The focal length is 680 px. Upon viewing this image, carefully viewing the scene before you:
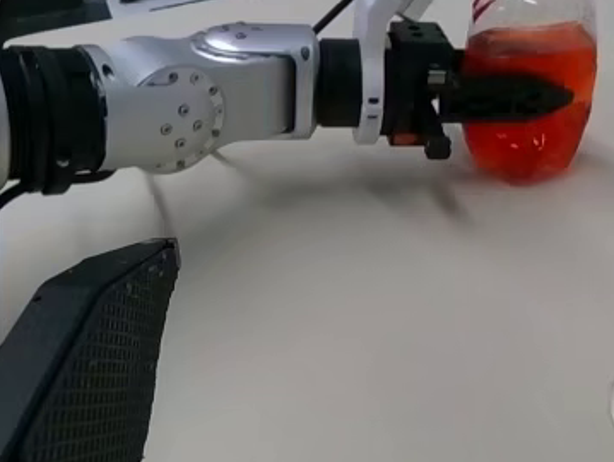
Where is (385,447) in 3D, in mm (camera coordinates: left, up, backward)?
(-31, -84, -264)

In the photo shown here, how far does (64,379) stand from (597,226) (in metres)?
0.33

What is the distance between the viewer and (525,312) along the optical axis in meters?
0.31

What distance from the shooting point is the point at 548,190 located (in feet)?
1.24

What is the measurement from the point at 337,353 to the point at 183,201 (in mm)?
152

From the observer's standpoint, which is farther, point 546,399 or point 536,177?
point 536,177

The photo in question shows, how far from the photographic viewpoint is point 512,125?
14.16 inches

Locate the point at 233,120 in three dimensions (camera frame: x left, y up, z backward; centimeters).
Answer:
(3.7, 5.6, -34.3)

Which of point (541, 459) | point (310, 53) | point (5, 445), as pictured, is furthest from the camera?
point (310, 53)

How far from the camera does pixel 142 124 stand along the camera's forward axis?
1.044ft

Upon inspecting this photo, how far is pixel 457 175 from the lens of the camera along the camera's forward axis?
15.62 inches

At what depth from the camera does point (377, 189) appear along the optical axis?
39.5 cm

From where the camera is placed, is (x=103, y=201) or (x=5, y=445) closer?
(x=5, y=445)

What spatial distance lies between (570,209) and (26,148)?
277mm

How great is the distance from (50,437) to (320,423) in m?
0.22

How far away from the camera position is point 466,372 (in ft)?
0.94

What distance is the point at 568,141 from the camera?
0.36 m
